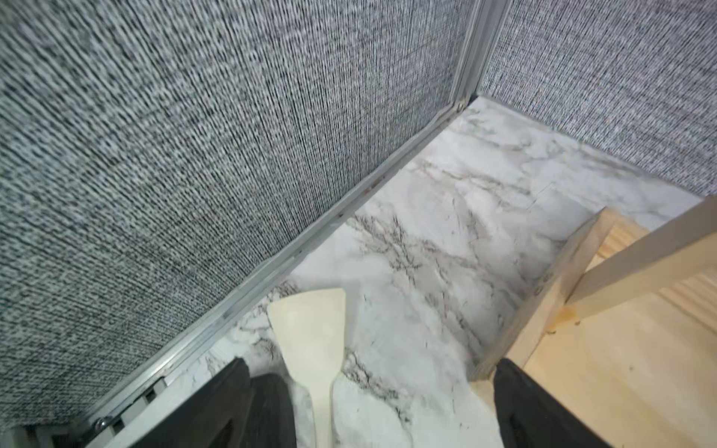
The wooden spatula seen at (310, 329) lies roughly 142 millimetres from the fingertips.
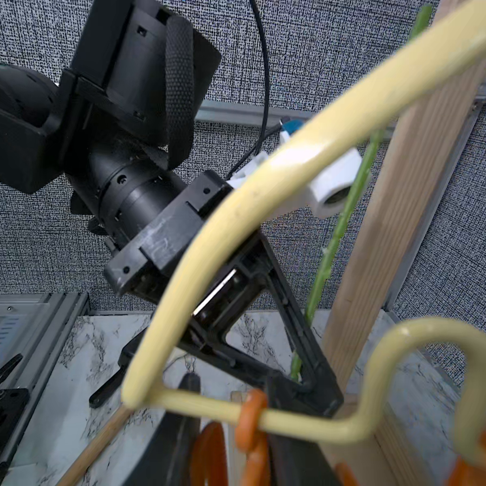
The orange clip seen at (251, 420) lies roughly 28 millimetres from the fingertips.
